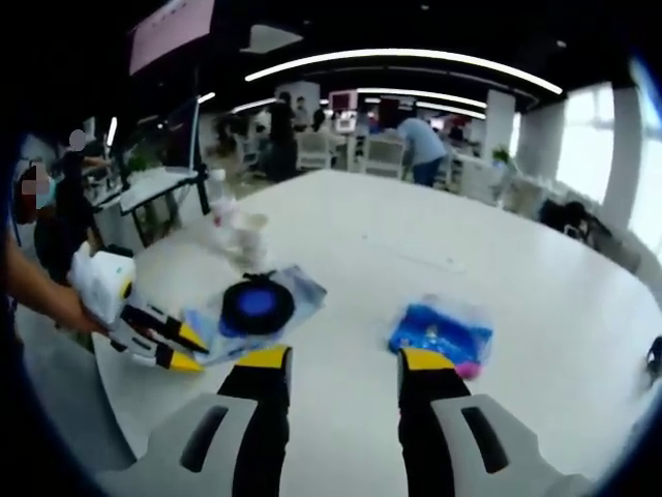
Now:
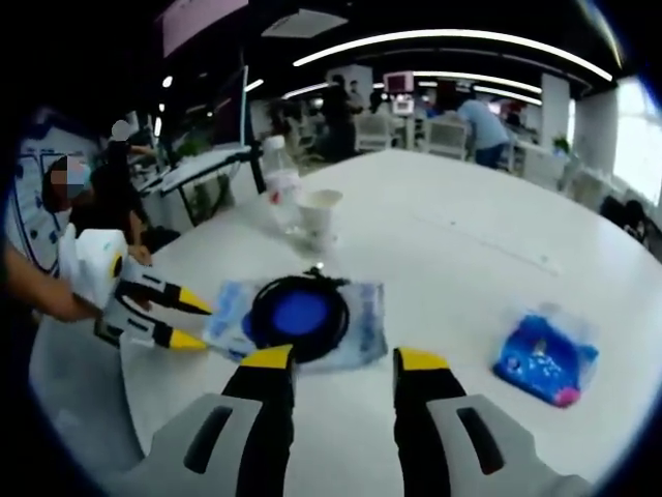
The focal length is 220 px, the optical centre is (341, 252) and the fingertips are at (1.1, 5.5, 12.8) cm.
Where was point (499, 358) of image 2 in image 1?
[390, 339]
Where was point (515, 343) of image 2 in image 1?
[407, 327]
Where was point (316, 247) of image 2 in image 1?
[249, 261]
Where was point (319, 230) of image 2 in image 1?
[250, 246]
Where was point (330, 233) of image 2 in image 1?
[260, 249]
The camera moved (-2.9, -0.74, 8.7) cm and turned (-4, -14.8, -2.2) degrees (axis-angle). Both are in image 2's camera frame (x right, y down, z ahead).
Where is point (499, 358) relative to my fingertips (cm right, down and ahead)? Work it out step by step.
Match in image 1: (390, 339)
Lens distortion: too large to triangulate
Estimated depth ≈ 15.4 cm
Right of the camera ≈ 15.4 cm
Down from the camera ≈ 10.4 cm
From the fingertips = (right, down, depth) - fingertips = (15.4, 10.4, 15.4) - (1.1, 5.5, 12.8) = (14.3, 4.9, 2.6) cm
Is that point where the fingertips would close? no
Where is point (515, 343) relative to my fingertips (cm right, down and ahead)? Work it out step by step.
Match in image 1: (407, 327)
Lens distortion: too large to triangulate
Estimated depth ≈ 15.7 cm
Right of the camera ≈ 17.9 cm
Down from the camera ≈ 9.3 cm
From the fingertips = (right, down, depth) - fingertips = (17.9, 9.3, 15.7) - (1.1, 5.5, 12.8) = (16.8, 3.8, 2.9) cm
Is that point where the fingertips would close? no
